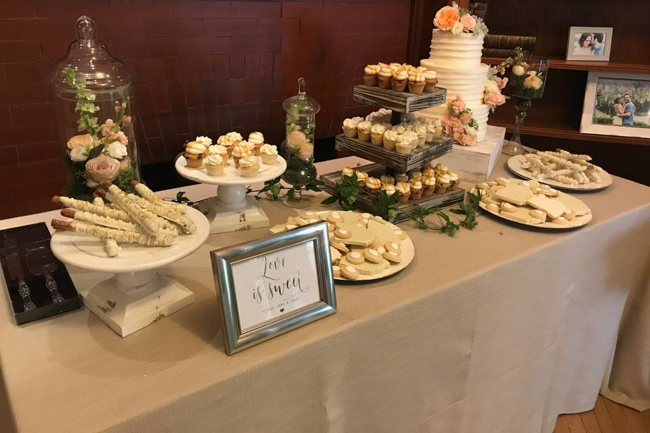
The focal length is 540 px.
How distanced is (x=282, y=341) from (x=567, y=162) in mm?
1135

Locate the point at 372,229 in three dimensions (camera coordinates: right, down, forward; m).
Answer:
(0.10, 0.03, 1.16)

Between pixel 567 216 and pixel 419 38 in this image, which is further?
pixel 419 38

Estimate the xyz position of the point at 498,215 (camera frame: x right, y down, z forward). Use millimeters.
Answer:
(427, -2, 1318)

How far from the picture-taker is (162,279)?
3.13 feet

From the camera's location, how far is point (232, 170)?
3.86 ft

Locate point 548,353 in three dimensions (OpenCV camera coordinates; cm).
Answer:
(58, 35, 139)

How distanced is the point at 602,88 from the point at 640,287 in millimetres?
956

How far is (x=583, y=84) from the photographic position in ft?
7.82

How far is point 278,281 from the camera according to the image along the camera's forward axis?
33.3 inches

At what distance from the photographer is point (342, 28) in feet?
7.05

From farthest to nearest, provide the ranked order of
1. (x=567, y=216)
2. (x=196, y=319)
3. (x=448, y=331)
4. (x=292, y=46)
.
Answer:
(x=292, y=46) → (x=567, y=216) → (x=448, y=331) → (x=196, y=319)

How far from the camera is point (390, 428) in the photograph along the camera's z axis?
1.08 m

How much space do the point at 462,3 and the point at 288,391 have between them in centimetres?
183

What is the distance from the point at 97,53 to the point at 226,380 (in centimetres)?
75

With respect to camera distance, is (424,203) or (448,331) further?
(424,203)

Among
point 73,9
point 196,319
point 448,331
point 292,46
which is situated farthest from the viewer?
point 292,46

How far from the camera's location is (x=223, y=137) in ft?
3.97

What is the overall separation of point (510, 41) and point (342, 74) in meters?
0.68

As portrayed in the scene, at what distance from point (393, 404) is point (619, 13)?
2056mm

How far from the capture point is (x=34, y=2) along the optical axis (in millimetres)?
1505

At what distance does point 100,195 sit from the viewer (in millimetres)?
928

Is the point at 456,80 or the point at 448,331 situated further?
the point at 456,80
